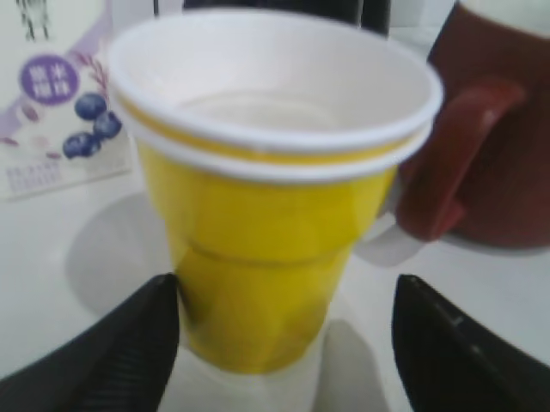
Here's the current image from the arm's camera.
* **which farther the point at (x=540, y=92) vs the yellow cup seen at (x=267, y=197):** The point at (x=540, y=92).
* **nearest pick (the point at (x=344, y=54), the point at (x=348, y=20)):** The point at (x=344, y=54).
* **distance camera to the point at (x=30, y=356):** 4.7 inches.
